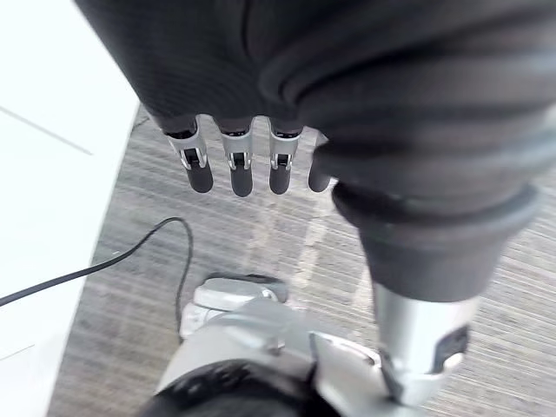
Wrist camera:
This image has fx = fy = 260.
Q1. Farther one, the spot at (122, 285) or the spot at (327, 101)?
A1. The spot at (122, 285).

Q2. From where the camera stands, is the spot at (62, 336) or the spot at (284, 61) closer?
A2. The spot at (284, 61).

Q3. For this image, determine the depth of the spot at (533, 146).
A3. 6.2 cm.

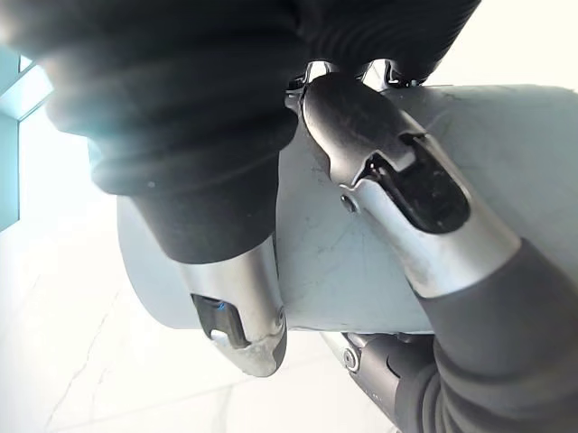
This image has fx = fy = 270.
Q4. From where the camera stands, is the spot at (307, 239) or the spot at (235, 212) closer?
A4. The spot at (235, 212).

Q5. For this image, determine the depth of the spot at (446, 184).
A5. 6.2 cm.

